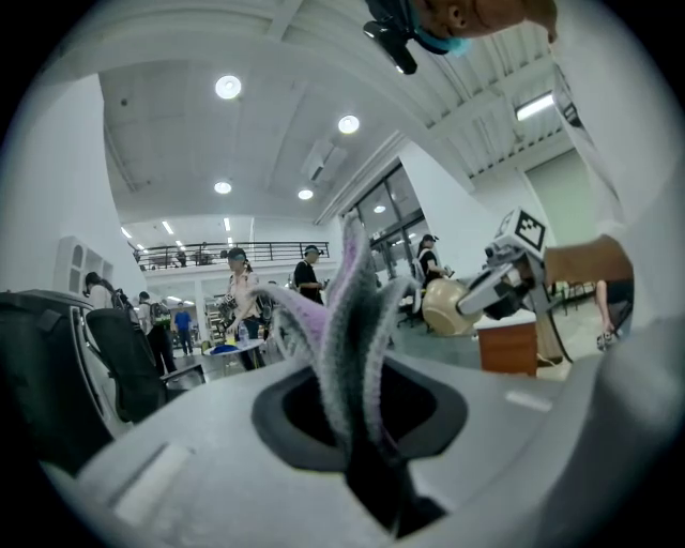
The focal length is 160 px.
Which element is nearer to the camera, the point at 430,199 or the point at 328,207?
the point at 430,199

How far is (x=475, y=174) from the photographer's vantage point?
259.4 centimetres

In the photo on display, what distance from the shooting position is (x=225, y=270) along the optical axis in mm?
4413

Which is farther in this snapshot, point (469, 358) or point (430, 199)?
point (430, 199)

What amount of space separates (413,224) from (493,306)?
4.87m

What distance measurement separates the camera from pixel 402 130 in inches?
53.04

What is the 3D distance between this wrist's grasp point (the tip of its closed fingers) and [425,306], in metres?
0.20

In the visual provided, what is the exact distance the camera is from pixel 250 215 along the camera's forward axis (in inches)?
216.46

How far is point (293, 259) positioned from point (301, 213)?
2277 mm

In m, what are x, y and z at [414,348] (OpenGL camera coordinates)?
(0.924, -1.116, -2.133)

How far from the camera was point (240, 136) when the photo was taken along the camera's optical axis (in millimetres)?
3217

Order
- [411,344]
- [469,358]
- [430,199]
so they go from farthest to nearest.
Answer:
[430,199] > [411,344] > [469,358]

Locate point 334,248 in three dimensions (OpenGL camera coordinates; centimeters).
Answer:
(-74.0, 102.9, -717.2)

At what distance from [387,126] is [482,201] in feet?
11.05

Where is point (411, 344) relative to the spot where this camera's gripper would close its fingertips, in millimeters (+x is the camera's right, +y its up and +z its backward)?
(939, -1084, -2216)

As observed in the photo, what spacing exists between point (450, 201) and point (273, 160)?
542.5 cm

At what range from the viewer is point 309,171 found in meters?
4.76

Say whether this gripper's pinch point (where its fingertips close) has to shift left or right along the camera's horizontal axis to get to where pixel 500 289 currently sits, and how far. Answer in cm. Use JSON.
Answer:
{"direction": "right", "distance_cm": 20.2}

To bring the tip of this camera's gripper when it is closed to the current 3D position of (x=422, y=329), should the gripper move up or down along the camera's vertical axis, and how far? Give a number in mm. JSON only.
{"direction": "down", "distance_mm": 1068}

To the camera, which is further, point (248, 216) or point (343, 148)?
point (248, 216)

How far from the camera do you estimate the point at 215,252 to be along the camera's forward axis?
479.6 centimetres

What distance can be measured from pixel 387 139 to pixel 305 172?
9.932 feet

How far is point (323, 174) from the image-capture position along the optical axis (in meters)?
5.13

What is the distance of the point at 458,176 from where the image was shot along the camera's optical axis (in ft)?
7.36

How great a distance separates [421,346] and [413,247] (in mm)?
3238

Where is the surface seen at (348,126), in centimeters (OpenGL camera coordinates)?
(-6.6, 357.4, -319.4)

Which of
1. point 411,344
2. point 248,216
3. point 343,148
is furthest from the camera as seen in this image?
point 248,216
